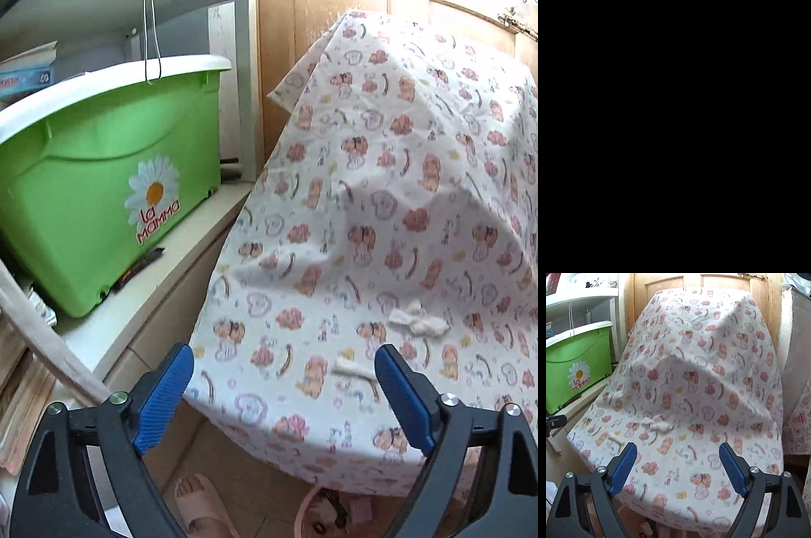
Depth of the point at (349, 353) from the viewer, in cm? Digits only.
25.7
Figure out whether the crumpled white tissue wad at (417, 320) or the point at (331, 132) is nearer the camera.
crumpled white tissue wad at (417, 320)
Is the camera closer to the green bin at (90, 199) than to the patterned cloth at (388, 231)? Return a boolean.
True
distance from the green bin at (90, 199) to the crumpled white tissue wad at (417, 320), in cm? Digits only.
41.0
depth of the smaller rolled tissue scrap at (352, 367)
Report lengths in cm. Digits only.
24.4
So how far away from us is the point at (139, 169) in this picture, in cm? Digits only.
28.1
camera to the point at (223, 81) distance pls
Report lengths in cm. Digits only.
42.3
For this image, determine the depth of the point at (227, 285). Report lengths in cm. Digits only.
32.1
